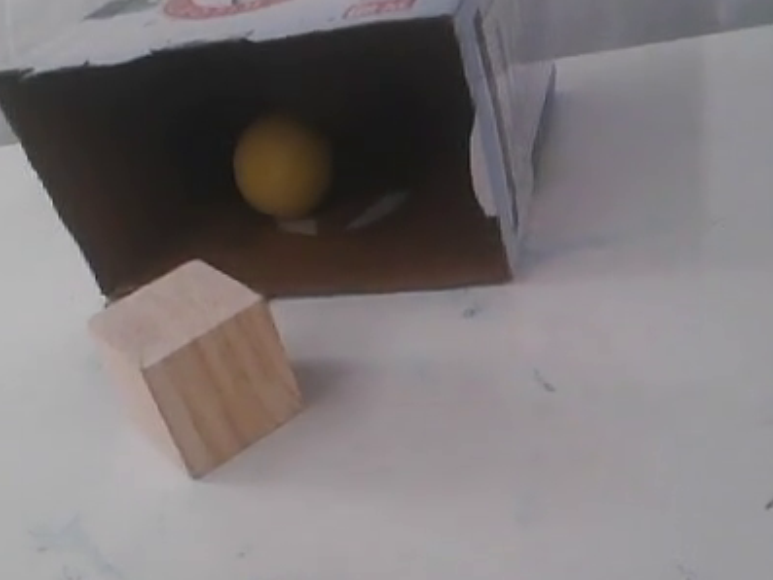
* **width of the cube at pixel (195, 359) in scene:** 7.3 cm
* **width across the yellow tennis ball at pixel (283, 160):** 5.7 cm
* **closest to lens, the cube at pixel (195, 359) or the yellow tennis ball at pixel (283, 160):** The cube
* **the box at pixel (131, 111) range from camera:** 47.9 cm
